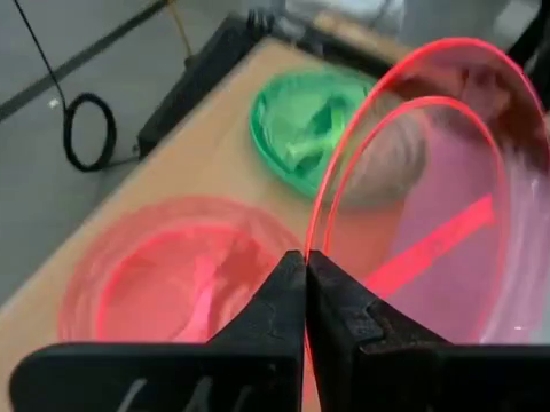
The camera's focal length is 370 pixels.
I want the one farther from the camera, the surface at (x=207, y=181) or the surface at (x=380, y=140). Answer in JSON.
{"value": "surface at (x=207, y=181)"}

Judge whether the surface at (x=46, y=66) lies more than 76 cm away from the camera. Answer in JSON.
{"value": true}

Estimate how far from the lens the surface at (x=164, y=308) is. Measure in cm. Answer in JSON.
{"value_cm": 22.9}

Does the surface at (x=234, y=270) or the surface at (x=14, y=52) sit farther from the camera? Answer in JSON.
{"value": "surface at (x=14, y=52)"}

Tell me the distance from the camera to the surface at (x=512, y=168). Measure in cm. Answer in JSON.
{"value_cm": 14.8}

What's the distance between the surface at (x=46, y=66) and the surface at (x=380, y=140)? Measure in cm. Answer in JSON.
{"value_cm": 195.9}

